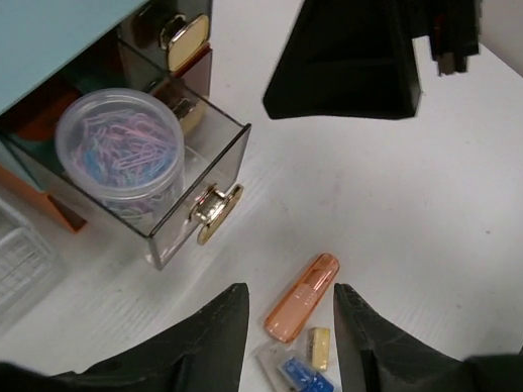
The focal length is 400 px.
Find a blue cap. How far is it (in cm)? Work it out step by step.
Position in the image: (313, 386)
Opposite edges: (297, 389), (315, 371)
Apparent size = sqrt((315 - 297)^2 + (389 - 371)^2) = 25 px
Physical size ≈ 1.9 cm
Depth = focal length * physical size / apparent size = 400 * 1.9 / 25 = 30.4 cm
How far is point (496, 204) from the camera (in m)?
0.42
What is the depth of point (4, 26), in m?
0.18
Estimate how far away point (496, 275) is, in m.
0.39
